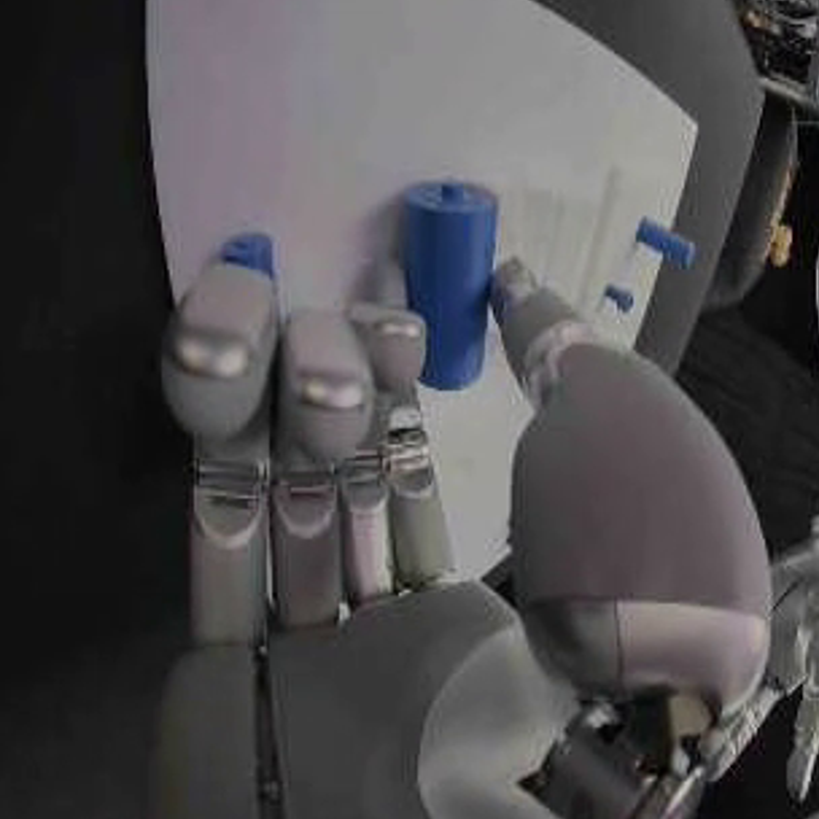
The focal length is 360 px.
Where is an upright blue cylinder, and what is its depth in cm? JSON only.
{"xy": [451, 268], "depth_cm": 11.6}
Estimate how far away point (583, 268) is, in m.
0.213
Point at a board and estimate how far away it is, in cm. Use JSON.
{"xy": [330, 52], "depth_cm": 8.4}
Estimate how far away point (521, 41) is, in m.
0.119
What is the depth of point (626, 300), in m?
0.232
